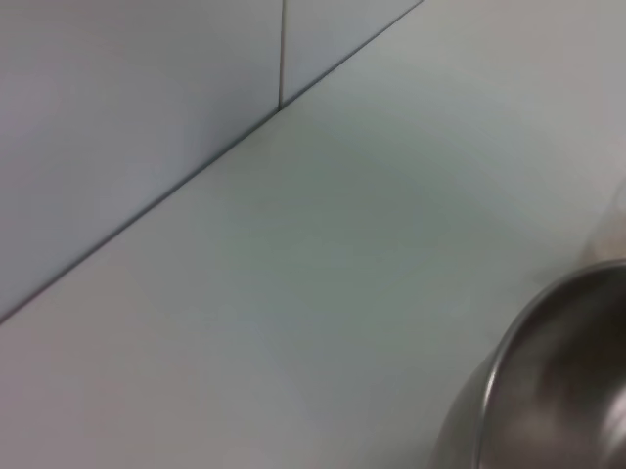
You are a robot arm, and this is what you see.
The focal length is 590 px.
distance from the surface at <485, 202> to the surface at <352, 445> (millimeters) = 192
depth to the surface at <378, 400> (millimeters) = 315
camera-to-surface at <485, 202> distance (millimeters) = 405
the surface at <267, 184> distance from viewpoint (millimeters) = 403
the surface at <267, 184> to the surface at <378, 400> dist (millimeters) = 164
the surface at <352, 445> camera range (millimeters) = 300
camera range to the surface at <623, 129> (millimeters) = 458
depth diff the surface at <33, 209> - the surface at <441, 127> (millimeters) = -147
